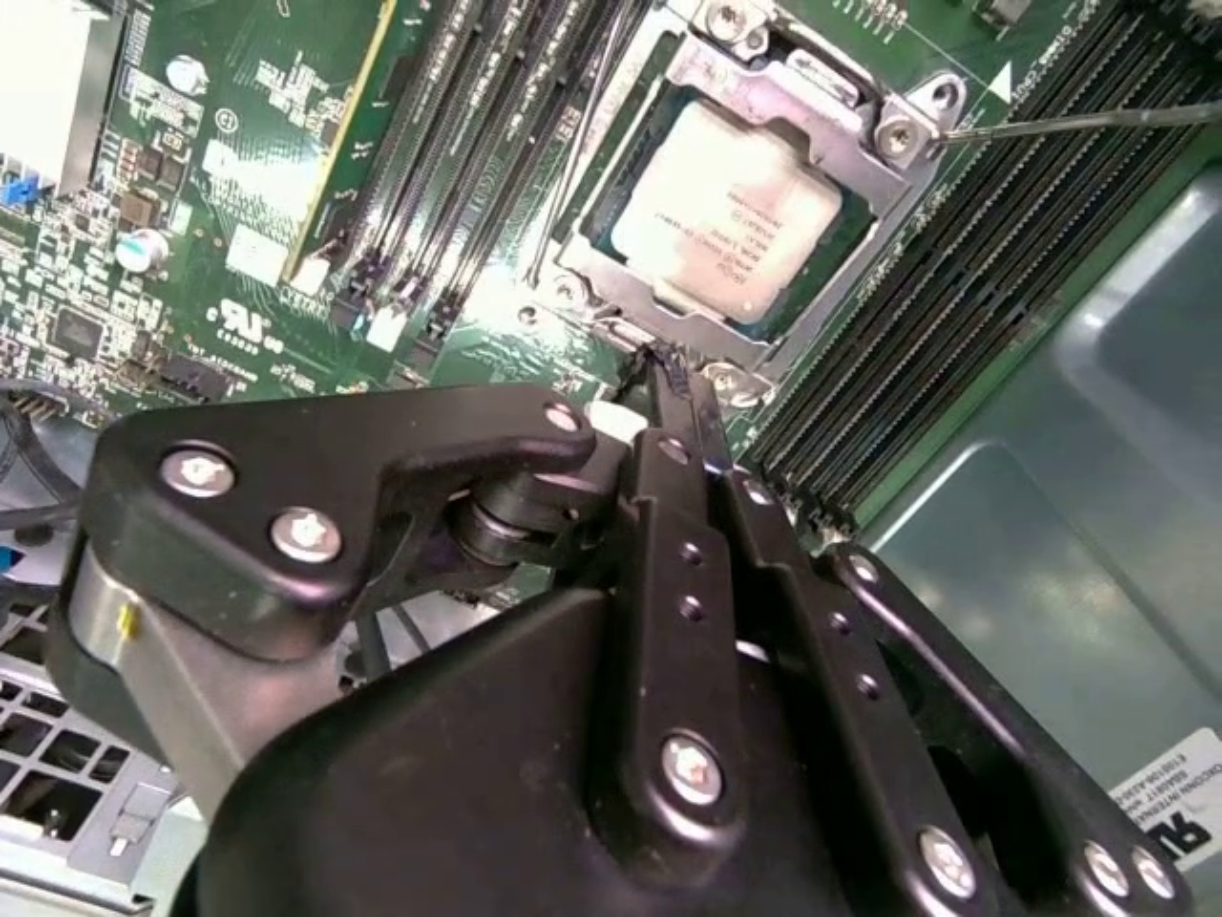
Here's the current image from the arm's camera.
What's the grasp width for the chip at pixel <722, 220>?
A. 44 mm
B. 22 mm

A. 44 mm

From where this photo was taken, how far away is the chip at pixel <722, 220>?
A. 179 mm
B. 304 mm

A. 179 mm

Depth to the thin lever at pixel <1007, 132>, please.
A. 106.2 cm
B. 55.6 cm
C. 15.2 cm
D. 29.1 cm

C. 15.2 cm

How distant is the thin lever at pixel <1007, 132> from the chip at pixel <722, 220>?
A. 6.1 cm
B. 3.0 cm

A. 6.1 cm

